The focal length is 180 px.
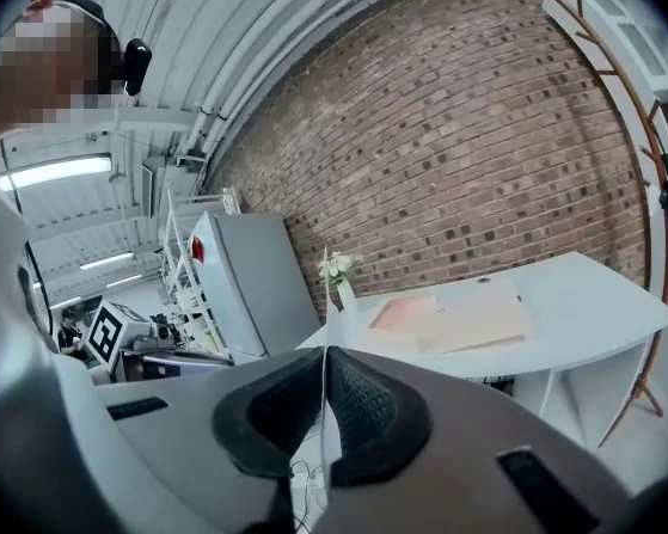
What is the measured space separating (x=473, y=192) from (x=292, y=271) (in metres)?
1.172

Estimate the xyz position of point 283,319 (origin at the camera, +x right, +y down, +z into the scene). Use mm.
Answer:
(-318, 337, 1104)

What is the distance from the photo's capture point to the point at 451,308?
1.977 ft

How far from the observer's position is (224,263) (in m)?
0.889

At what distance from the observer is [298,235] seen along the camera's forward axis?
4.437ft

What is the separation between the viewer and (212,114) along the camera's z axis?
3.695ft

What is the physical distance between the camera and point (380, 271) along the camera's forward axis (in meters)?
1.055

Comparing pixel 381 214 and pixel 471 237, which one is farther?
pixel 381 214

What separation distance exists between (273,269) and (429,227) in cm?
95.1

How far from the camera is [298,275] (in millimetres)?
1304

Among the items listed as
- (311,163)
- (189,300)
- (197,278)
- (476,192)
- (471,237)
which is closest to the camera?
(476,192)

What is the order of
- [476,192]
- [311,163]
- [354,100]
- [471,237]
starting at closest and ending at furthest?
[476,192], [471,237], [354,100], [311,163]

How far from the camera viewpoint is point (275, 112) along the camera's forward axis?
1150 millimetres

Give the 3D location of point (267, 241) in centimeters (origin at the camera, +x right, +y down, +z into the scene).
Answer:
(-44.4, -16.6, 114.6)

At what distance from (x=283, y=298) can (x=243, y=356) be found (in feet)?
1.655

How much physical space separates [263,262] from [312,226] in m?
0.422

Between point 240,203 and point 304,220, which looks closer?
point 304,220

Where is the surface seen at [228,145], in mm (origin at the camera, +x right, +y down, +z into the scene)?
(-1173, -1364, 1604)

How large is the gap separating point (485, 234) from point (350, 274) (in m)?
0.794

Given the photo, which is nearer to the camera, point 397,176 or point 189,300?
point 397,176

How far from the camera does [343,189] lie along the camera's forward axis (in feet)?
3.410

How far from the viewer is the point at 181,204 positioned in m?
1.178

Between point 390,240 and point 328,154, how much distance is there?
2.184 feet
